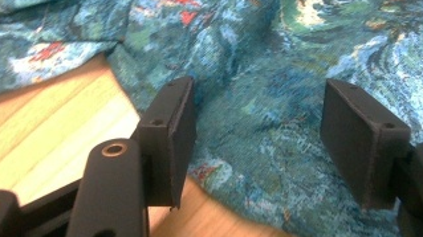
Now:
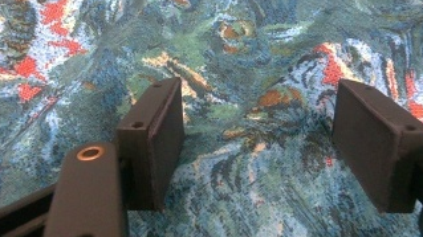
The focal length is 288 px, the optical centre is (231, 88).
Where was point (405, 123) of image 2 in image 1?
on the gripper
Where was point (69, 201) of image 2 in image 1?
on the gripper
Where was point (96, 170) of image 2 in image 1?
on the gripper
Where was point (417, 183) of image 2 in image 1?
on the gripper
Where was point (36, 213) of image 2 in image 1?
on the gripper
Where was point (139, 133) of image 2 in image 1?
on the gripper
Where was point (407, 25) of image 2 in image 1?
out of view
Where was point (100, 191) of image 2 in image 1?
on the gripper
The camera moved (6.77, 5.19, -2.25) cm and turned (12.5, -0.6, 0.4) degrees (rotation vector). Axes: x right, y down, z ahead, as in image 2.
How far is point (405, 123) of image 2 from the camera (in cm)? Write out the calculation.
In image 1: it moves with the camera, so can't triangulate
Depth by eye ~ 6.7 cm
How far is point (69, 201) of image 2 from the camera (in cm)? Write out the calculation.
In image 1: it moves with the camera, so can't triangulate
Depth by eye ~ 5.3 cm
